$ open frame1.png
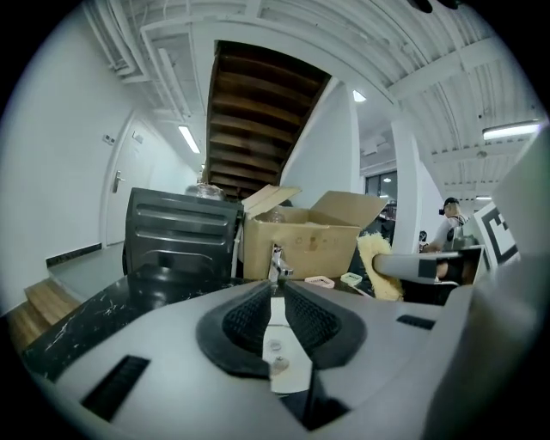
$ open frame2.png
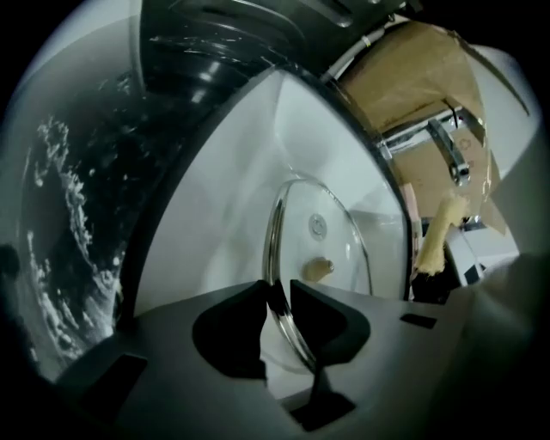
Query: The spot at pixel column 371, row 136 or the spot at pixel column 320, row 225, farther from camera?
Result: The spot at pixel column 320, row 225
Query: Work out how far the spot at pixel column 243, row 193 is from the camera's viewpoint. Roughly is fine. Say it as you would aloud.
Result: Twelve centimetres
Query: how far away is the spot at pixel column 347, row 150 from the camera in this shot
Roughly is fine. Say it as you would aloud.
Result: Eighteen centimetres
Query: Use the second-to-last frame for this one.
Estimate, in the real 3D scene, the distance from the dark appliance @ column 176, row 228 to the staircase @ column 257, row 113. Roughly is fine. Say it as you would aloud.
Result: One hundred sixty-five centimetres
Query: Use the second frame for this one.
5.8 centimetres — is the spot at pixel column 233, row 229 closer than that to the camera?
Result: No
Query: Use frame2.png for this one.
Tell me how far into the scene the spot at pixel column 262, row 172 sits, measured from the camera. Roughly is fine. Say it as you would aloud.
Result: Fifteen centimetres
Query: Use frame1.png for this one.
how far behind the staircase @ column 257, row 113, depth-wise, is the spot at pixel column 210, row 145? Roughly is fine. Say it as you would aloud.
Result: Thirty-two centimetres
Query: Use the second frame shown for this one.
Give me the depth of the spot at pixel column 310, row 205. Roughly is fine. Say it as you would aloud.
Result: Twenty-seven centimetres
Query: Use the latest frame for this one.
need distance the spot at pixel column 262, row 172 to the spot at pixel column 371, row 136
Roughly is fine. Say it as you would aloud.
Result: Eighteen centimetres
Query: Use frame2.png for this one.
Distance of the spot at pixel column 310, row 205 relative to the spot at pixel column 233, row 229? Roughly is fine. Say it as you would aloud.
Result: Twenty centimetres
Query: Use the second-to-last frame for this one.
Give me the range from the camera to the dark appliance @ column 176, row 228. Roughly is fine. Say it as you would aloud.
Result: Forty-eight centimetres
